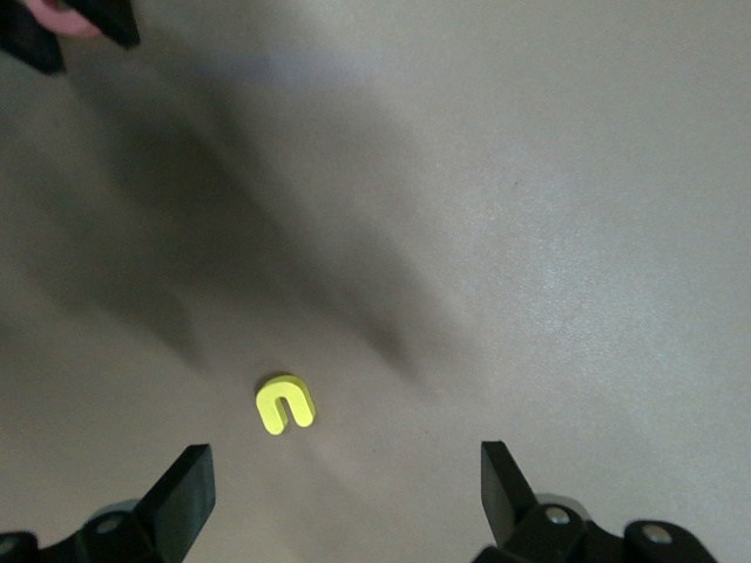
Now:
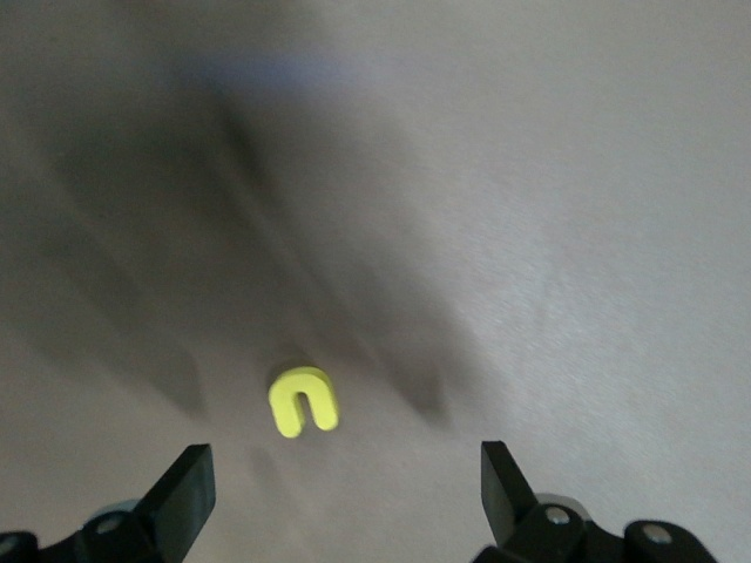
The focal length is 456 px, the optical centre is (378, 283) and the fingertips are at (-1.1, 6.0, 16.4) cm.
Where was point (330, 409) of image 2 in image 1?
[307, 410]
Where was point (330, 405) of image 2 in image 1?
[307, 406]
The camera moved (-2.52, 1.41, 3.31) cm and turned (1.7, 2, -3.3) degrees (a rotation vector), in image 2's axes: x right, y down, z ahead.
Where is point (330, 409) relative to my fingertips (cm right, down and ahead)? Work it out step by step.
Match in image 1: (307, 410)
Lens distortion: small
Without the rotation = (307, 410) rotated by (-1.7, -2, 3.3) degrees = (282, 421)
Disparity in x = 282 − 330 = -48 px
Pixels from centre = 282 − 378 = -96 px
Depth = (focal length × move right − pixels from centre × move ahead) ÷ disparity = (456 × (-2.52) − (-96) × 3.31) ÷ (-48) = (-1149.12 − (-317.76)) ÷ (-48) = -831.36 ÷ (-48) = 17.3 cm
Right of the camera = (x − centre x) × depth ÷ focal length = (330 − 378) × 17.3 ÷ 456 = -1.8 cm
Down from the camera = (y − centre y) × depth ÷ focal length = (409 − 283) × 17.3 ÷ 456 = 4.8 cm
Offset = (right, down, depth) − fingertips = (-1.8, 4.8, 17.3) − (-1.1, 6.0, 16.4) = (-0.7, -1.2, 0.9) cm
Between the fingers? maybe
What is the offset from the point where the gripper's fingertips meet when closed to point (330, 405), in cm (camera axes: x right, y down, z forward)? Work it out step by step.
Match in image 1: (307, 406)
Lens distortion: small
Without the rotation = (307, 406) rotated by (-1.7, -2, 3.3) degrees = (282, 417)
Disparity in x = 282 − 330 = -48 px
Pixels from centre = 282 − 378 = -96 px
Depth = (focal length × move right − pixels from centre × move ahead) ÷ disparity = (456 × (-2.52) − (-96) × 3.31) ÷ (-48) = (-1149.12 − (-317.76)) ÷ (-48) = -831.36 ÷ (-48) = 17.3 cm
Right of the camera = (x − centre x) × depth ÷ focal length = (330 − 378) × 17.3 ÷ 456 = -1.8 cm
Down from the camera = (y − centre y) × depth ÷ focal length = (405 − 283) × 17.3 ÷ 456 = 4.6 cm
Offset = (right, down, depth) − fingertips = (-1.8, 4.6, 17.3) − (-1.1, 6.0, 16.4) = (-0.7, -1.4, 0.9) cm
Between the fingers? maybe
